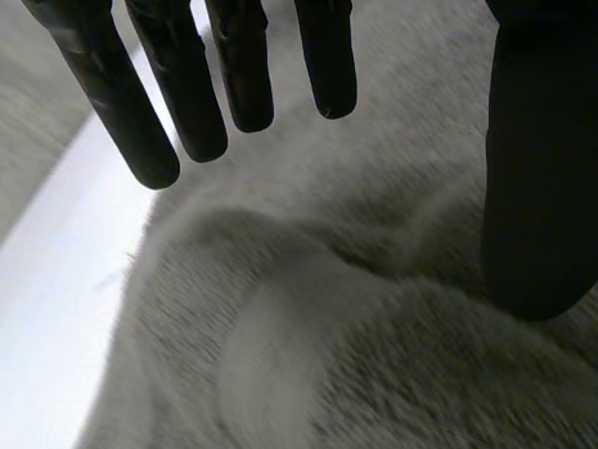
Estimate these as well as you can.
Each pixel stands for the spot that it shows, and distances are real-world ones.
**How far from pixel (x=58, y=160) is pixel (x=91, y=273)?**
about 315 mm

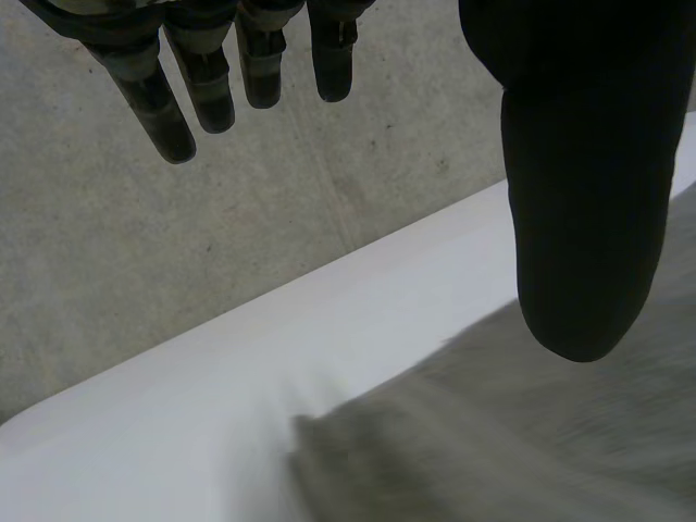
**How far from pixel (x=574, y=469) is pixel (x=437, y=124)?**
about 648 mm

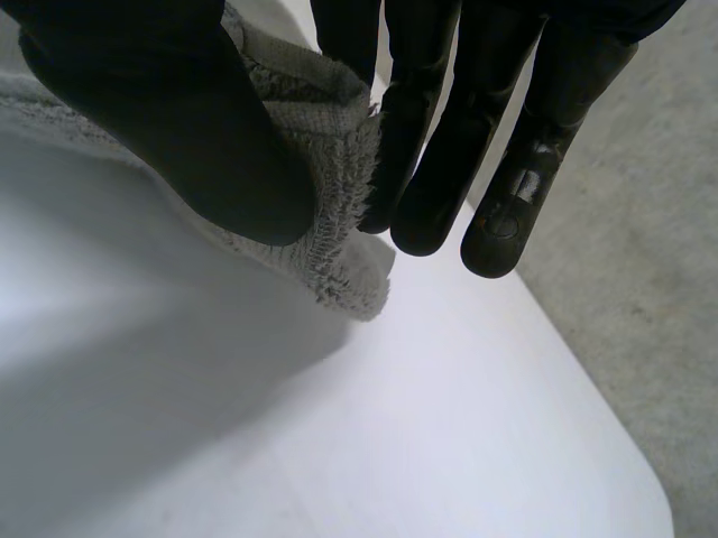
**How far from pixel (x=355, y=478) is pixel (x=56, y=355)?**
about 163 mm

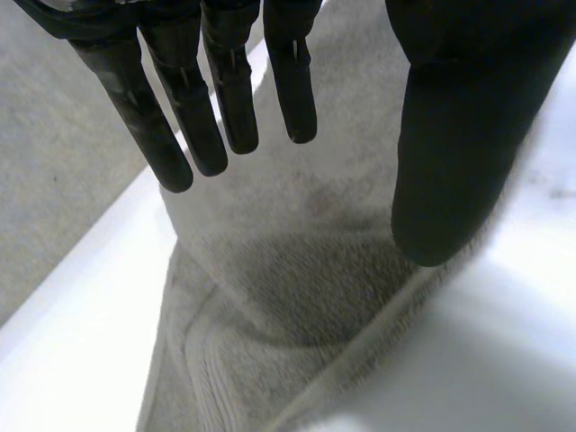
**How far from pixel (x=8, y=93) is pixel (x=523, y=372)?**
about 743 mm

